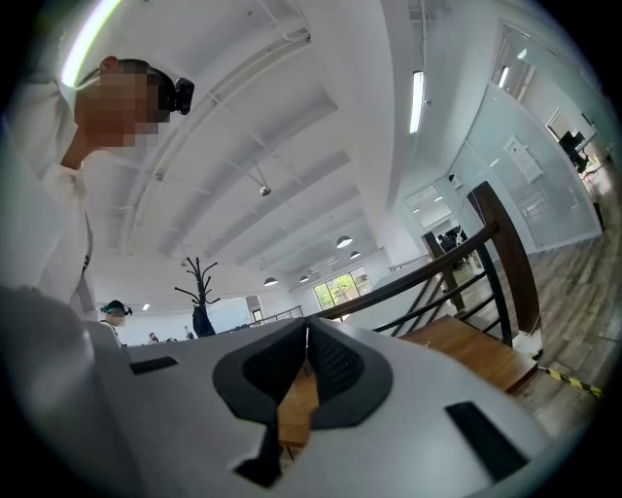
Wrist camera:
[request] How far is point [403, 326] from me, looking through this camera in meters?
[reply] Estimated at 1.97 meters.
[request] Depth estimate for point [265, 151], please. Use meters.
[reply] It's 2.25 meters away.
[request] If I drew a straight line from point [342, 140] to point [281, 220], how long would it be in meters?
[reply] About 2.70 meters, straight-line.
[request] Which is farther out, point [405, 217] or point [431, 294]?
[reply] I'd go with point [405, 217].
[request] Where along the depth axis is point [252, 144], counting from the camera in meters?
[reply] I'd estimate 2.10 meters.
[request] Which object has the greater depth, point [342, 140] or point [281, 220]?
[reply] Point [281, 220].
